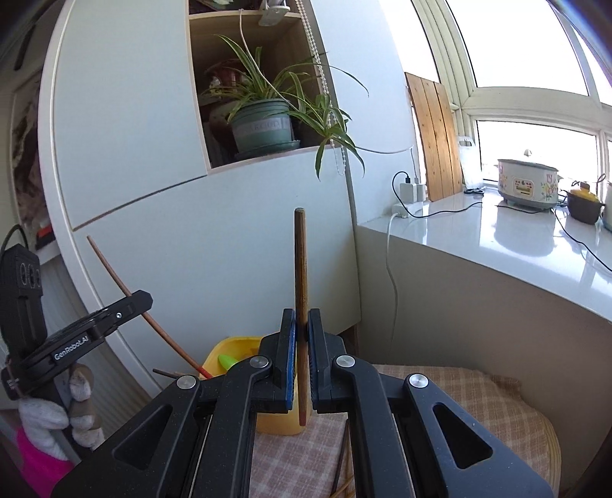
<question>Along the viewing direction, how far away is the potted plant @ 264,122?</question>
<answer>425 millimetres.</answer>
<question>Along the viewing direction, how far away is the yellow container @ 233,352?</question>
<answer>341 millimetres.</answer>
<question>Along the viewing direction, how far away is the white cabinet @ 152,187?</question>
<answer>354 millimetres.</answer>
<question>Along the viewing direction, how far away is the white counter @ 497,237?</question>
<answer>374 millimetres.</answer>
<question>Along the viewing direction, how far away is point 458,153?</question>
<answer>717 millimetres.</answer>
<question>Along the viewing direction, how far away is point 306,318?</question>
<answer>108 millimetres.</answer>
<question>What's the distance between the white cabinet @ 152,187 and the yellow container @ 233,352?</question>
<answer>323 millimetres.</answer>
